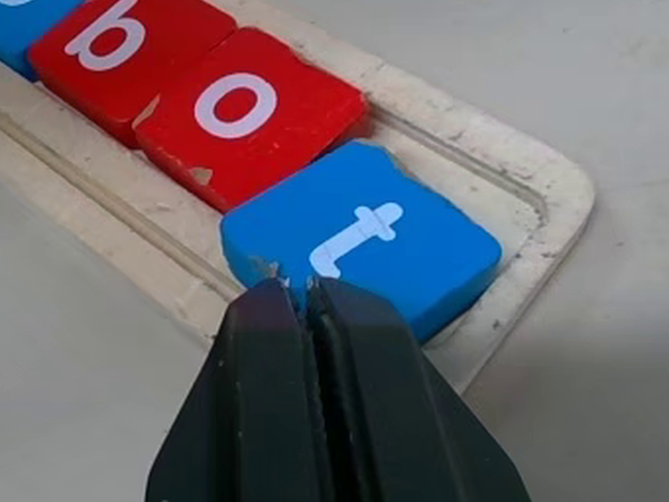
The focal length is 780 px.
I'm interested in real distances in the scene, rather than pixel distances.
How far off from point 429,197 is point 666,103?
2.02 inches

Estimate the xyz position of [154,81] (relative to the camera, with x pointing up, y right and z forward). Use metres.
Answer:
(0.031, -0.033, 0.139)

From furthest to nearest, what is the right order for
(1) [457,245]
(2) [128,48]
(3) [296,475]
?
(2) [128,48] > (1) [457,245] > (3) [296,475]

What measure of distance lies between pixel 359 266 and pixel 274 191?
1.9 cm

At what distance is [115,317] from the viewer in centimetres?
12.7

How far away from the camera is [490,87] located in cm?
14.6

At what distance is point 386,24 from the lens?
0.510 ft

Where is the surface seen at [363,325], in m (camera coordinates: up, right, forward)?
(-0.008, 0.003, 0.081)

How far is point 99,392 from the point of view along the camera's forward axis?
121 mm

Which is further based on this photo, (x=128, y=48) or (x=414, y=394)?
(x=128, y=48)

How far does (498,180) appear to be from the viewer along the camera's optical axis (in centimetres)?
13.6

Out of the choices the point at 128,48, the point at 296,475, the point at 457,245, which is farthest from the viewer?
the point at 128,48

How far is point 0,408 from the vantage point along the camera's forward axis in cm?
12.1

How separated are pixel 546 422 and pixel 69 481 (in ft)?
0.232

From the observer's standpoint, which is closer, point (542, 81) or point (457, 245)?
point (457, 245)

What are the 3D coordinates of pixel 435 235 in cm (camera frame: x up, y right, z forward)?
(0.2, 1.5, 11.7)

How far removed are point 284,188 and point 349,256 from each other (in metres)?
0.016

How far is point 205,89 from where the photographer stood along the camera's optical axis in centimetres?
13.7

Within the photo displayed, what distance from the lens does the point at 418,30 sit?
154mm

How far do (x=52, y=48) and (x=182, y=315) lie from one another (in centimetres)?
6.2

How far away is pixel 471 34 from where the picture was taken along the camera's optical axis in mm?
153

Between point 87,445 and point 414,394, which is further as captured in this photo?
point 87,445
